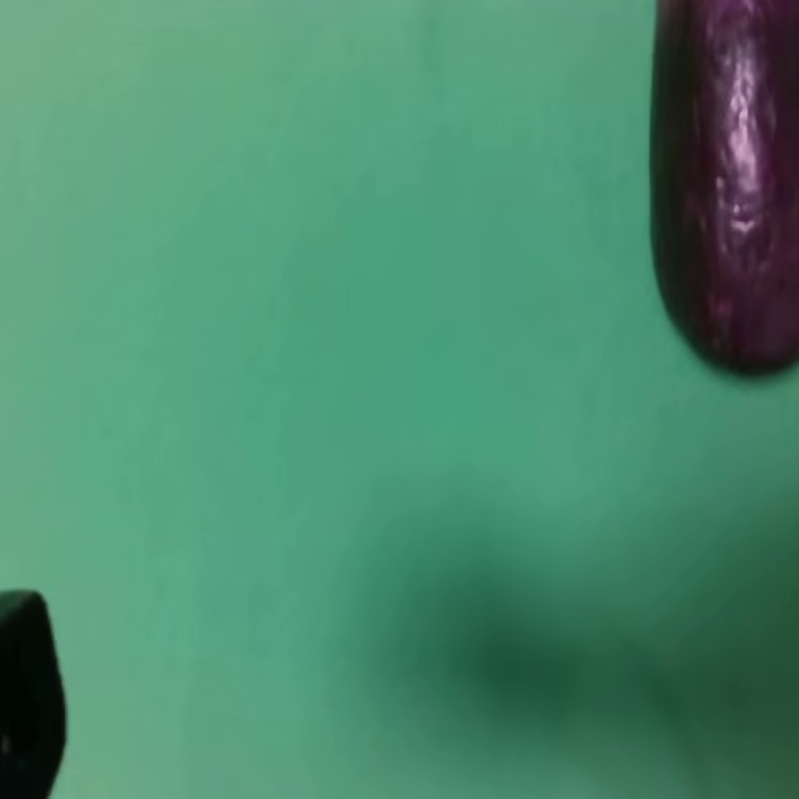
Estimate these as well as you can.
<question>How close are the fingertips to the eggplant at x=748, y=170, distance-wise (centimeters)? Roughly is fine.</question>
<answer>16</answer>
